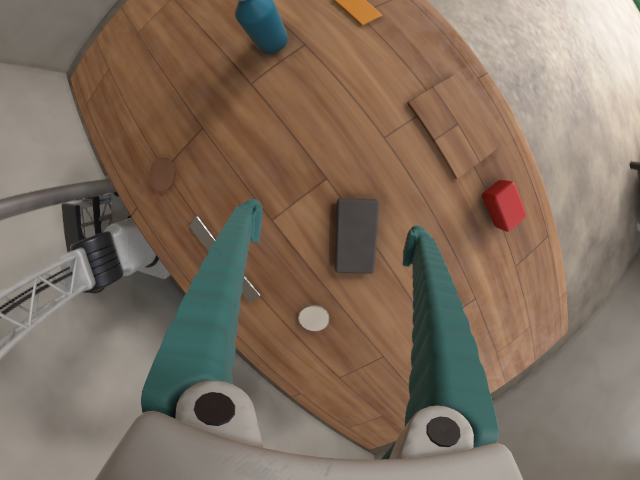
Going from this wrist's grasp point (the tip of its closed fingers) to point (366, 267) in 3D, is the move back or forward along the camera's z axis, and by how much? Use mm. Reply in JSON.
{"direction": "forward", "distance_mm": 115}

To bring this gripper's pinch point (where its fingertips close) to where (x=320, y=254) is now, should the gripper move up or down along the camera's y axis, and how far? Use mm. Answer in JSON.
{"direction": "down", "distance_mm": 38}

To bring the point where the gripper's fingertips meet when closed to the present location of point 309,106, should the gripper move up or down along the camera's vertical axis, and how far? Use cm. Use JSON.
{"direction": "up", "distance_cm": 21.1}

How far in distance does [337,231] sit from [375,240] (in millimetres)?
66

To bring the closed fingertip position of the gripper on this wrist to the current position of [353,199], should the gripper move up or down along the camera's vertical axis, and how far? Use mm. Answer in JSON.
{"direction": "up", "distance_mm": 53}

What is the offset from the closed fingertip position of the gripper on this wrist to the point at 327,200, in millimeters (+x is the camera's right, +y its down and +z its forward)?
(-5, -54, 106)

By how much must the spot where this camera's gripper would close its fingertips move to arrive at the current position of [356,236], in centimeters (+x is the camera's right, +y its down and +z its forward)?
(4.3, 0.6, 10.1)

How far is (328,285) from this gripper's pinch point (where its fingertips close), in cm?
17.8

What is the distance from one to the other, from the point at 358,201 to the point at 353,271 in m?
0.12

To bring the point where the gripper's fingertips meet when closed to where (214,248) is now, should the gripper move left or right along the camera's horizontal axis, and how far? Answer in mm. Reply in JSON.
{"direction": "left", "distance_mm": 82}

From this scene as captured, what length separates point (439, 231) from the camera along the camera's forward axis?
409mm

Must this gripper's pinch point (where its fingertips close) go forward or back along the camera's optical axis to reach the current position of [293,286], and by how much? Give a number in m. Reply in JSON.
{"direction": "forward", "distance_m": 0.155}

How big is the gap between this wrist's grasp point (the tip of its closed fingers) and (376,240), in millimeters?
130

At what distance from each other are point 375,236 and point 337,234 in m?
0.06

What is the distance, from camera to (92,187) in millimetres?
527

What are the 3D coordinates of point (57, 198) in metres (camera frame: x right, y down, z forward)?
(-0.737, -0.117, 0.392)

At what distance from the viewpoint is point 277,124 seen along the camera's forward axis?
14.89 inches

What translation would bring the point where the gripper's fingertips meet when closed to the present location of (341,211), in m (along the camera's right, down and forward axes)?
(0.017, -0.034, 0.092)

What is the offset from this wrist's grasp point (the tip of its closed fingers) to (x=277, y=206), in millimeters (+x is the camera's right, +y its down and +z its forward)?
(-91, -46, 115)

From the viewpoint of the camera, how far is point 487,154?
1.163 feet
